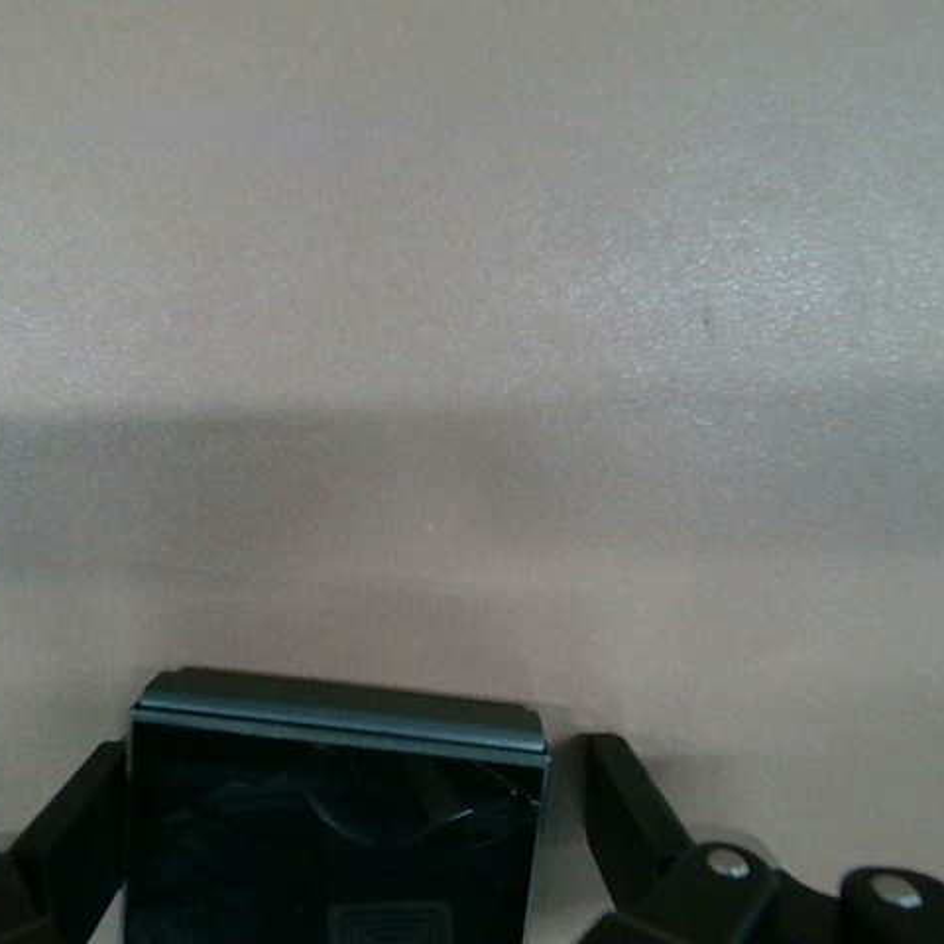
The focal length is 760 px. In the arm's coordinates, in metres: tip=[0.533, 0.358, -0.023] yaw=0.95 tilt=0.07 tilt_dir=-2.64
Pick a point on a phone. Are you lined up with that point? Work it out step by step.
Phone: at (335, 828)
Spot straight below the gripper: (367, 752)
Gap right in the picture ≈ 0.000 m
Gap up in the picture ≈ 0.004 m
Picture right, in the arm's axes = (cos(yaw), sin(yaw)) = (cos(0.95), sin(0.95)) = (0.582, 0.813)
Picture up, in the arm's axes = (-sin(yaw), cos(yaw)) = (-0.813, 0.582)
Move = gap right × picture right + gap up × picture up = 0.000 × (0.582, 0.813) + 0.004 × (-0.813, 0.582) = (-0.003, 0.002) m
Goal = tip + move = (0.533, 0.358) + (-0.003, 0.002) = (0.530, 0.360) m
Distance to move = √((-0.003)² + 0.002²) = 0.004 m
Lined up (within 0.02 m)? 0.004 < 0.02, so yes
